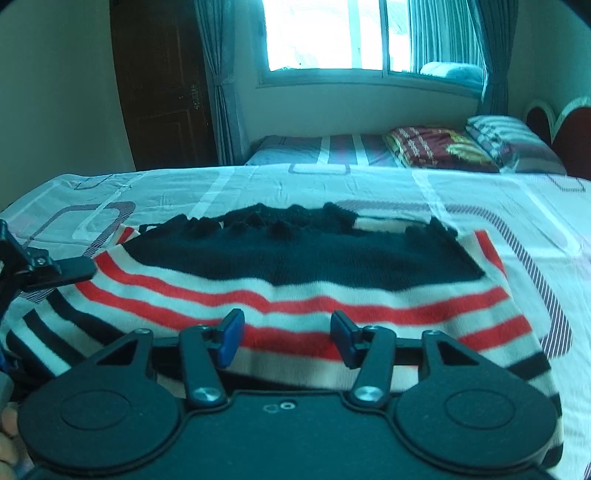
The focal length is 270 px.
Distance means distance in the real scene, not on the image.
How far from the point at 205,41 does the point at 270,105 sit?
2.129 ft

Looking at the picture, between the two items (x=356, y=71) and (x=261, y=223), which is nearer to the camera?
(x=261, y=223)

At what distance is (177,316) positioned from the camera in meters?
0.191

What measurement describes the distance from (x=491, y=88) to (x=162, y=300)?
214.8 cm

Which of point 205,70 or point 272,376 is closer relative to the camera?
point 272,376

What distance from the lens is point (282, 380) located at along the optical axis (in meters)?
0.148

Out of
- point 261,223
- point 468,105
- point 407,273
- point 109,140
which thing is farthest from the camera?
point 109,140

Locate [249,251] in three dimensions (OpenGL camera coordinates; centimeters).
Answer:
(-3.9, 0.1, -25.8)

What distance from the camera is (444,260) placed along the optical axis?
0.765 ft

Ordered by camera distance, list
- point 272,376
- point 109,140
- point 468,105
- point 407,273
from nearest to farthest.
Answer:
point 272,376, point 407,273, point 468,105, point 109,140

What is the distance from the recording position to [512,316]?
0.511 feet

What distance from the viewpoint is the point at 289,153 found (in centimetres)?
146.1

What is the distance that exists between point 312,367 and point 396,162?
1342 mm

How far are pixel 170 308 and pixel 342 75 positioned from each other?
1.818 meters

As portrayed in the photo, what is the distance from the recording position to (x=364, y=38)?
1.444 meters

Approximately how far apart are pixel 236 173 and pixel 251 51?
61.07 inches

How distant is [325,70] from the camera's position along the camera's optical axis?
1497 mm

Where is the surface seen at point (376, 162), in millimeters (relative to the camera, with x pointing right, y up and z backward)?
(432, 453, -1290)

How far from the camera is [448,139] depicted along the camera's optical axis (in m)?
1.199

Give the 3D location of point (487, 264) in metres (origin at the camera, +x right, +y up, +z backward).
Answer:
(0.193, -0.012, -0.220)

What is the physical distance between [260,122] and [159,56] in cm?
96.6

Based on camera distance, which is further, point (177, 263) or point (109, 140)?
point (109, 140)

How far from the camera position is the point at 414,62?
7.085ft
